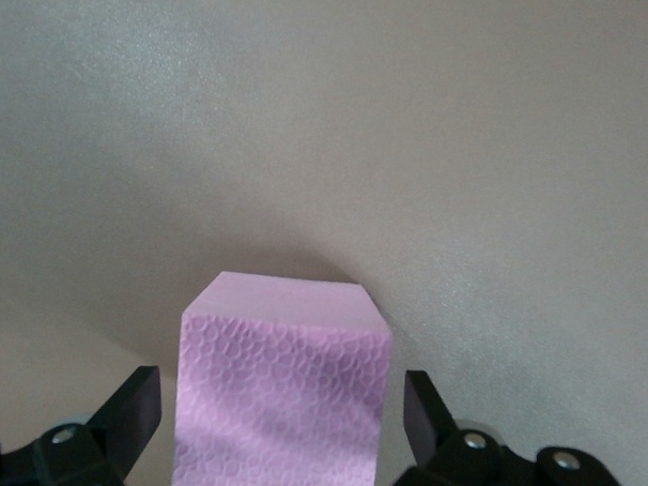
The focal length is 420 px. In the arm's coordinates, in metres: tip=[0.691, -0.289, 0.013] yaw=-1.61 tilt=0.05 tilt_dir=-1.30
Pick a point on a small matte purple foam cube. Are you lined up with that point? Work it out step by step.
Small matte purple foam cube: pixel (282, 368)
Going straight down, the gripper lands at: (283, 390)
Gap right in the picture ≈ 0.001 m
Gap up in the picture ≈ 0.026 m
Picture right, in the arm's axes = (cos(yaw), sin(yaw)) = (cos(-1.61), sin(-1.61)) = (-0.039, -0.999)
Picture up, in the arm's axes = (-sin(yaw), cos(yaw)) = (0.999, -0.039)
Move = gap right × picture right + gap up × picture up = 0.001 × (-0.039, -0.999) + 0.026 × (0.999, -0.039) = (0.026, -0.002) m
Target = tip + move = (0.691, -0.289) + (0.026, -0.002) = (0.717, -0.291) m
Distance to move = √(0.026² + (-0.002)²) = 0.026 m
Lined up (within 0.02 m)? 0.026 ≥ 0.02, so no
